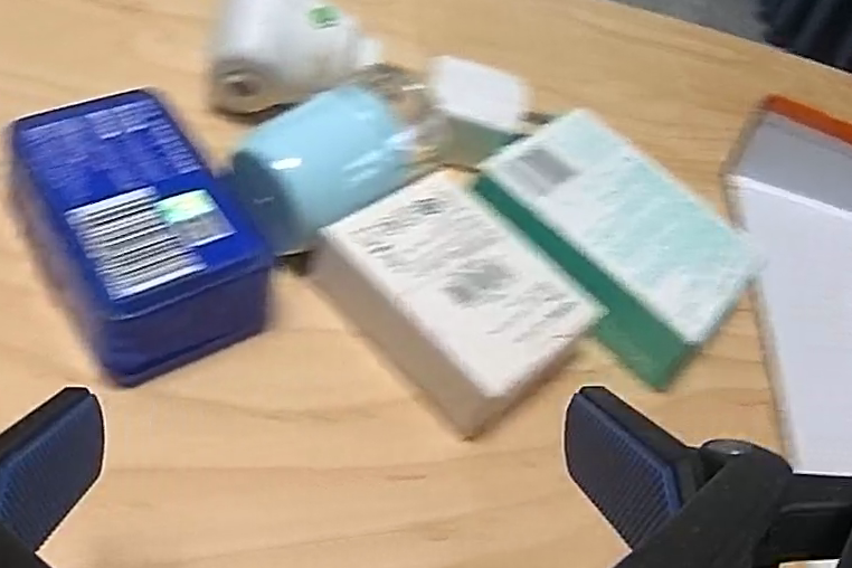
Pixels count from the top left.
> Set the gripper width for the blue tin: how wide is it?
Looks like 0.056 m.
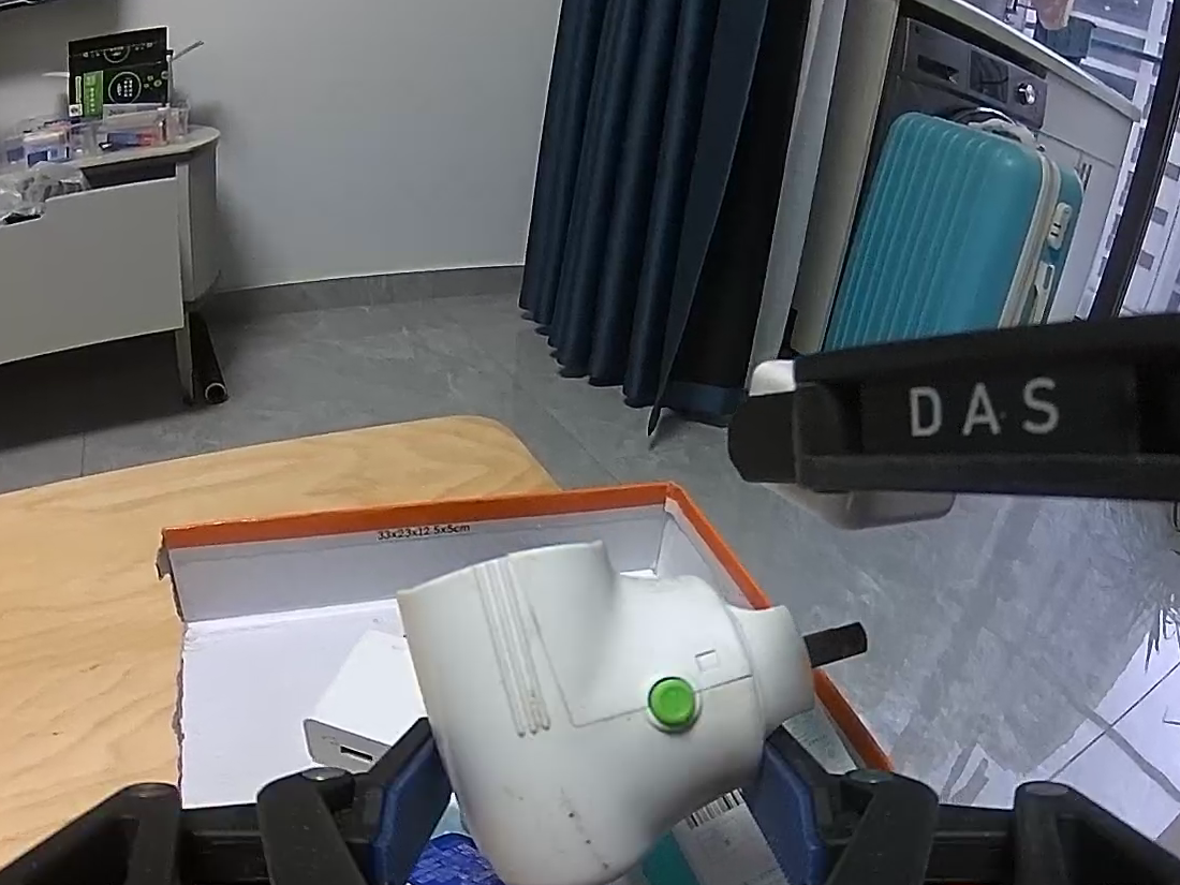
> Set the gripper width for the white plug adapter: how wide is it?
Looks like 0.066 m.
